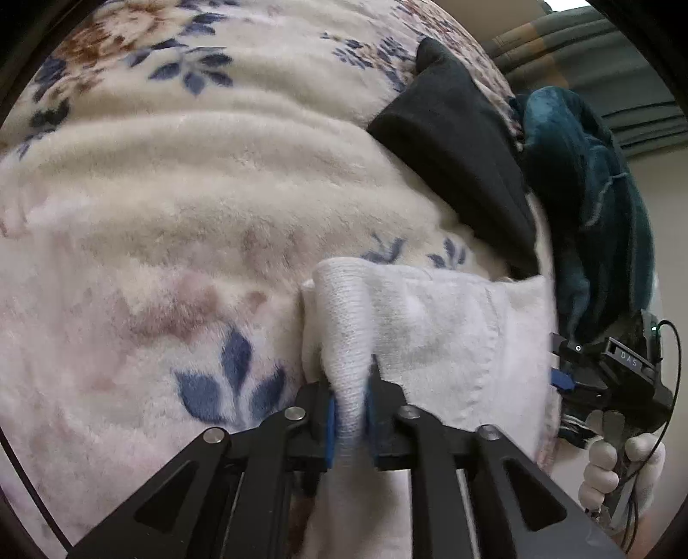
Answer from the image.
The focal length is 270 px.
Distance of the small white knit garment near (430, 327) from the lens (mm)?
127 mm

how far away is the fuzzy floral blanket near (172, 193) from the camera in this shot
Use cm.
8.4 cm

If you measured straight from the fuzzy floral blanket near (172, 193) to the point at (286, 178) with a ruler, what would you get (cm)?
5.6 cm

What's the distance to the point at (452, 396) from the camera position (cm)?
13.4 cm

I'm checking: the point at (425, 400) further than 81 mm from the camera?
Yes

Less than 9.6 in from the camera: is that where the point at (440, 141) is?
Yes

